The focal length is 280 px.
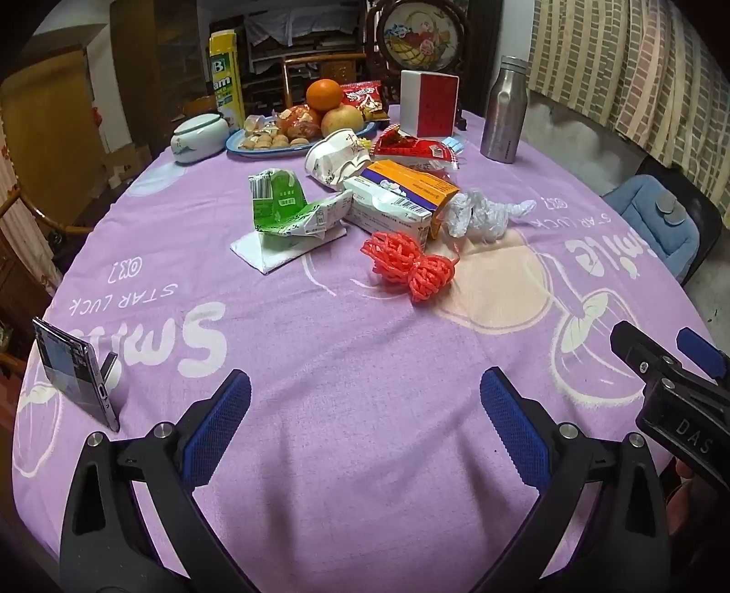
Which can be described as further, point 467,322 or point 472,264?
point 472,264

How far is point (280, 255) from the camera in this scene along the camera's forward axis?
256mm

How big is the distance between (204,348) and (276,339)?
62 mm

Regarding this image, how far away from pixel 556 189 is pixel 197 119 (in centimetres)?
73.9

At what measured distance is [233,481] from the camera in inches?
5.10

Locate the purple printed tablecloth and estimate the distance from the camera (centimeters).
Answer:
[346,365], 18.7 centimeters

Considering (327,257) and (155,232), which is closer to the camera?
(327,257)

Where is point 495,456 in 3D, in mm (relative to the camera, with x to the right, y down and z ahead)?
(81, 102, 140)

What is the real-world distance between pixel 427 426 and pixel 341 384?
62mm

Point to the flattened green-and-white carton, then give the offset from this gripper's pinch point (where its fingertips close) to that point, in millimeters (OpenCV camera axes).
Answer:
(285, 208), offset (-86, -127, 156)

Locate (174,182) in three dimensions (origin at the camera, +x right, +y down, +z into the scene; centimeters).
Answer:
(-36.4, -21.0, 41.5)

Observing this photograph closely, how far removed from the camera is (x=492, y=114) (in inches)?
15.55

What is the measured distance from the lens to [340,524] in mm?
117

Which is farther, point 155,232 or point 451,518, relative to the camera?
point 155,232

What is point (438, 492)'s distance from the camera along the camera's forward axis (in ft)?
0.423

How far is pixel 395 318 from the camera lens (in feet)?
0.700

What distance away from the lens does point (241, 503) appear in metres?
0.120

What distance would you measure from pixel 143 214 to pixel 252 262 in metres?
0.291

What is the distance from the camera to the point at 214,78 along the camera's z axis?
0.426m
